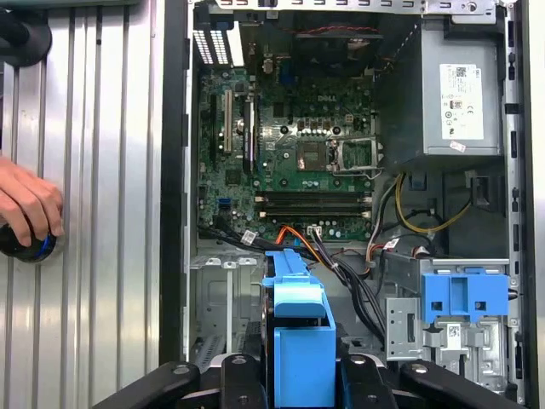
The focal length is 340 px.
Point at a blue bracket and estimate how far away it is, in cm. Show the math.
Location: (473, 294)
Endpoints: (421, 295), (507, 293)
Size in the image = √((507 − 421)² + (295 − 293)²) = 86 px
Real size ≈ 8.4 cm
Distance from the camera = focal length × real size / size in the image = 340 × 8.4 / 86 = 33.2 cm
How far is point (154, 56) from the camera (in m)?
0.501
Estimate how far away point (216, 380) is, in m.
0.111
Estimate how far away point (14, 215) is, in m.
0.411
